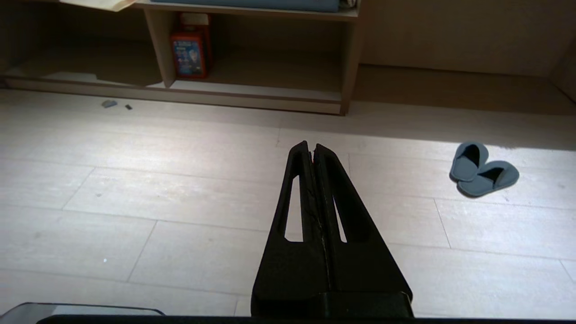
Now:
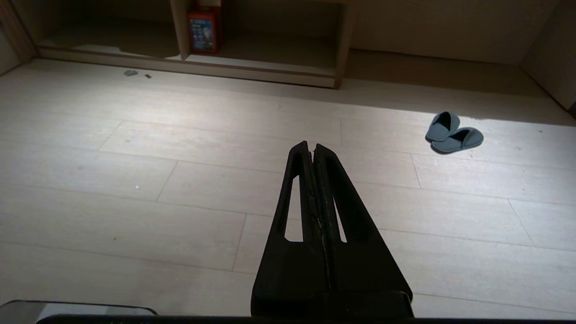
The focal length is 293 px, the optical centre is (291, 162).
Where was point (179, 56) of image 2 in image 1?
[162, 84]
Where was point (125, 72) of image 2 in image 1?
[103, 102]
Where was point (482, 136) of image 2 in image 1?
[517, 171]
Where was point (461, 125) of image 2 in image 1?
[490, 158]
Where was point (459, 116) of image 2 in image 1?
[487, 146]
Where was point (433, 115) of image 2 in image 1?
[456, 145]
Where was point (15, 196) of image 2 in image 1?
out of view
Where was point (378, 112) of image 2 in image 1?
[392, 144]
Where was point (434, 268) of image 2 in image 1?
out of view
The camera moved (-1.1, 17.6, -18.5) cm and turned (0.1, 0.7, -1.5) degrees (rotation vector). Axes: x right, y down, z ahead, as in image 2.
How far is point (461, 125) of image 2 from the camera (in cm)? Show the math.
Match in image 1: (490, 158)
Lens distortion: small
Corrected for the turn = (490, 158) rotated by (-0.1, -0.7, 1.5) degrees = (485, 164)
Parallax in y = 164 - 125 = 39 px
Pixels from centre = 164 - 162 = 2 px
Depth = (focal length * move down - pixels from centre * move ahead) / parallax = (293 * 17.6 - 2 * (-18.5)) / 39 = (5156.8 - (-37)) / 39 = 5193.8 / 39 = 133.2 cm
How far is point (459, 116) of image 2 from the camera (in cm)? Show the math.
Match in image 1: (487, 146)
Lens distortion: small
Corrected for the turn = (487, 146) rotated by (-0.1, -0.7, 1.5) degrees = (482, 152)
Parallax in y = 152 - 116 = 36 px
Pixels from centre = 152 - 162 = -10 px
Depth = (focal length * move down - pixels from centre * move ahead) / parallax = (293 * 17.6 - (-10) * (-18.5)) / 36 = (5156.8 - 185) / 36 = 4971.8 / 36 = 138.1 cm
